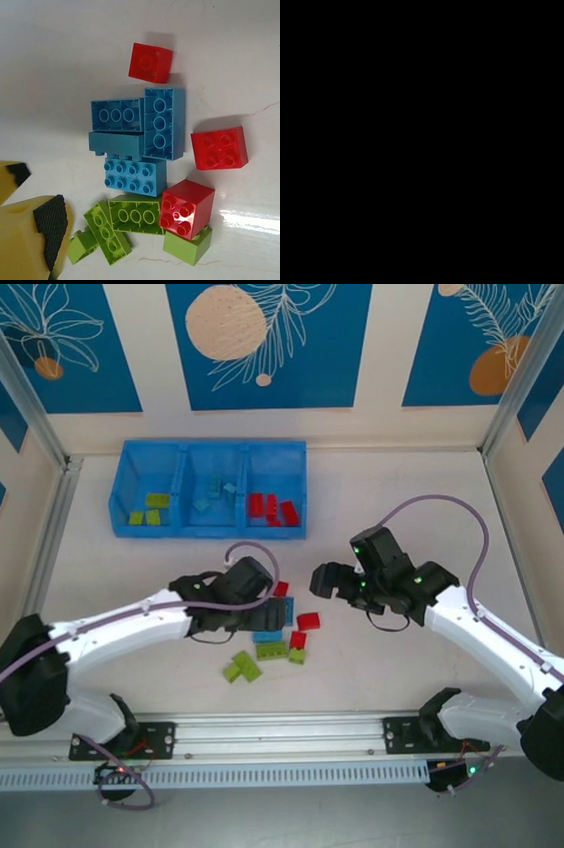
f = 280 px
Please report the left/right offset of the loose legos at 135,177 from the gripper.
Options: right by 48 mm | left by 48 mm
left by 48 mm
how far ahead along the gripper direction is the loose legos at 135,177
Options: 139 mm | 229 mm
139 mm
